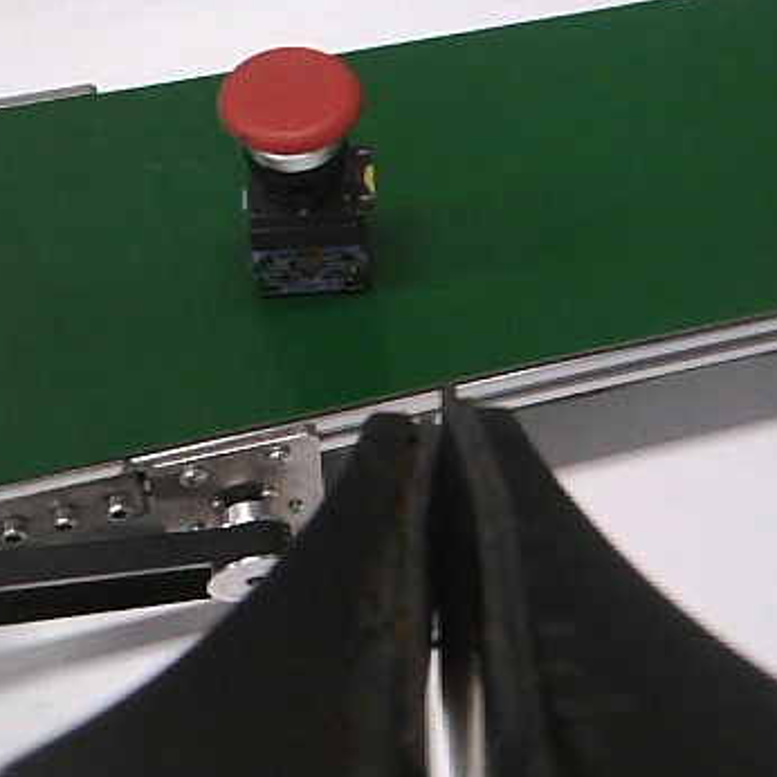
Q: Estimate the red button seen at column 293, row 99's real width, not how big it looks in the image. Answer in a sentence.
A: Measured across, the red button seen at column 293, row 99 comes to 3.7 centimeters.
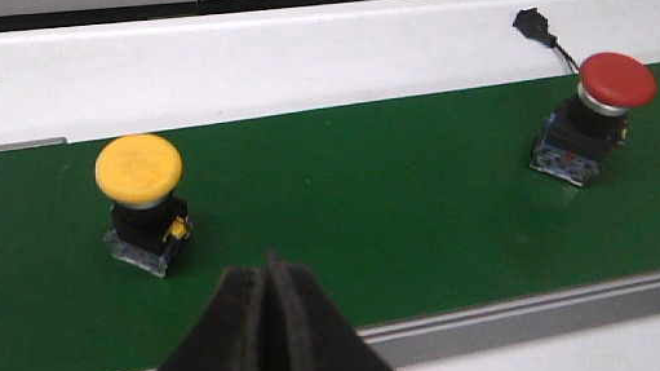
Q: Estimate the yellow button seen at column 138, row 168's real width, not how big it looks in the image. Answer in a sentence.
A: Measured across, the yellow button seen at column 138, row 168 comes to 3.7 centimeters.
